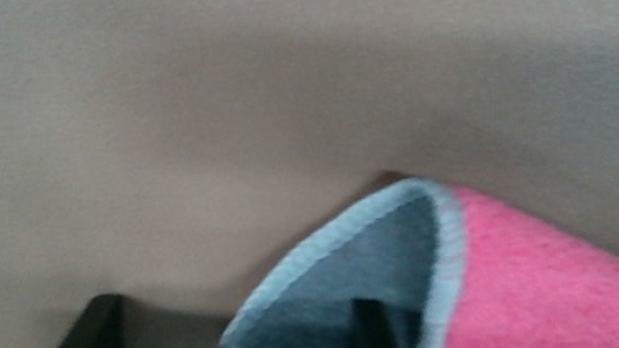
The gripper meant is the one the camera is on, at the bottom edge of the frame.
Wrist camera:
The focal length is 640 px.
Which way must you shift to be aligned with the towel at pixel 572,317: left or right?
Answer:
right
